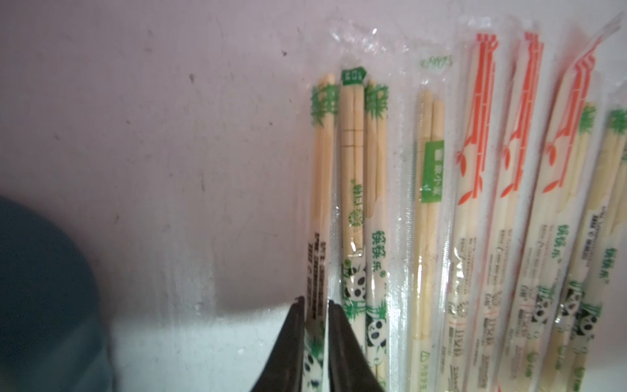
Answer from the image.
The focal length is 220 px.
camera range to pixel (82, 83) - 7 centimeters
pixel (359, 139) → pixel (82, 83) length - 10 centimeters
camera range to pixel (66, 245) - 8 centimeters
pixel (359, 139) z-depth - 9 centimeters
